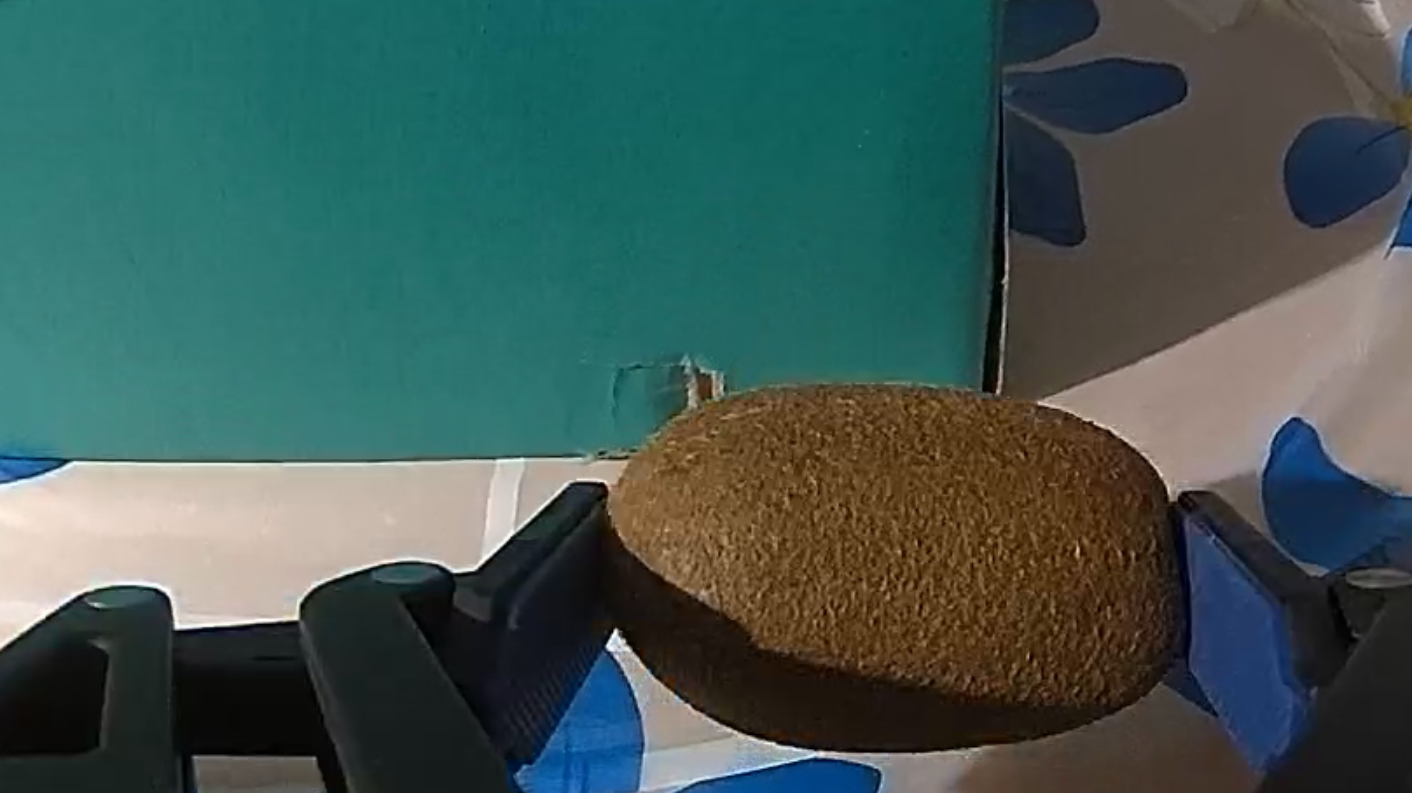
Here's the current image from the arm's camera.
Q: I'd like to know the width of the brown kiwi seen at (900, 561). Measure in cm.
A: 3.7
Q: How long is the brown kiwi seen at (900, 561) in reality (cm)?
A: 5.6
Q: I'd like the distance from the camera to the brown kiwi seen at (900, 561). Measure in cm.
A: 11.8
